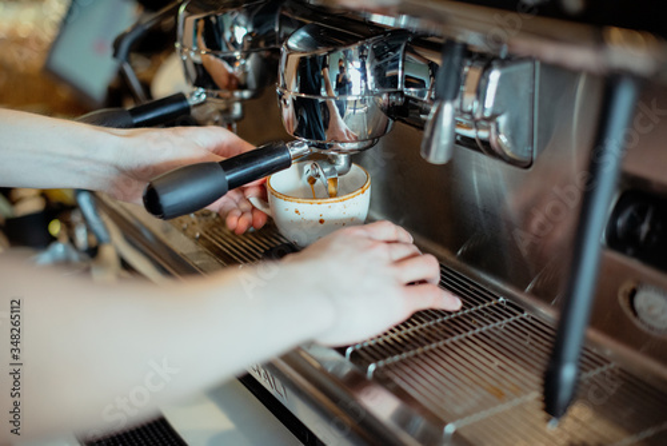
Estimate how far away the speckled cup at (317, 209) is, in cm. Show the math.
Edges: (249, 199), (370, 199)
True size ~ 13.2 cm
Size in pixels = 370 - 249 = 121 px
Focal length ~ 670 px
Distance from the camera = focal length * true size / size in pixels = 670 * 13.2 / 121 = 73.1 cm
